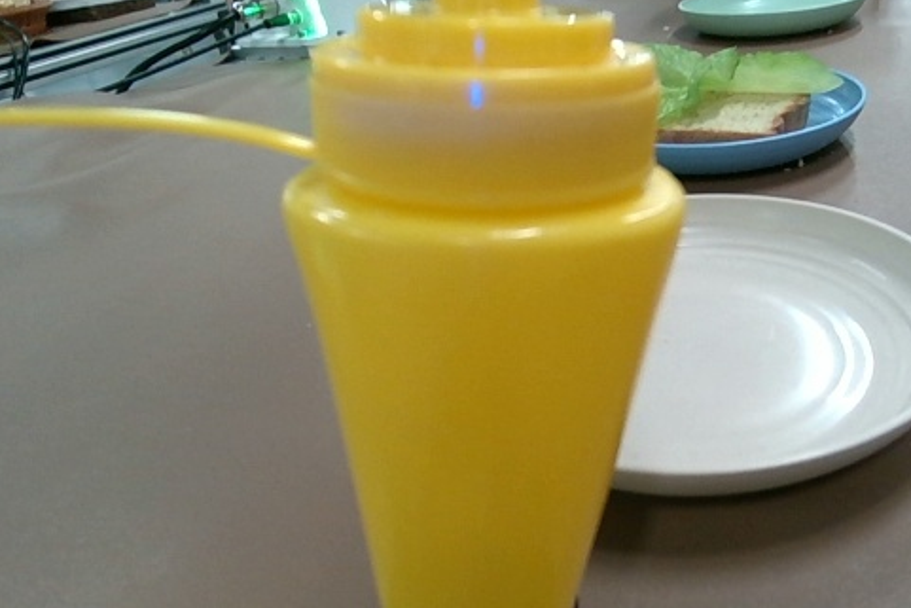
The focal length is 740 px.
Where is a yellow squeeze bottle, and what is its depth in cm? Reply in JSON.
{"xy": [487, 214], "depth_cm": 6.5}
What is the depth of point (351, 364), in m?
0.07
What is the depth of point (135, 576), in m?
0.23
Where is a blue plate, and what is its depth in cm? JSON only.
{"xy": [701, 154], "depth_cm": 41.9}
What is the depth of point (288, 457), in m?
0.27
